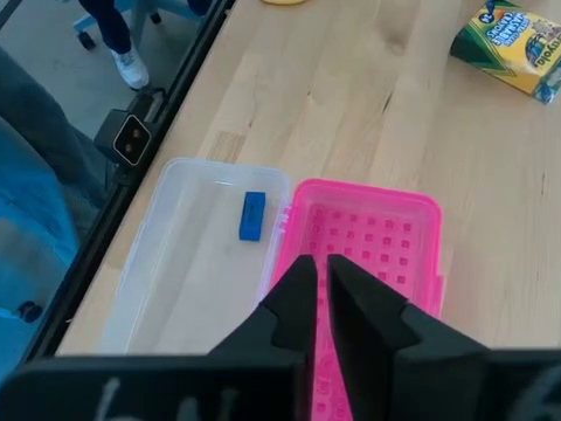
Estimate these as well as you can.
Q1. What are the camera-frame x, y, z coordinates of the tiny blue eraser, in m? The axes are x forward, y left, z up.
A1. (0.373, 0.035, -0.015)

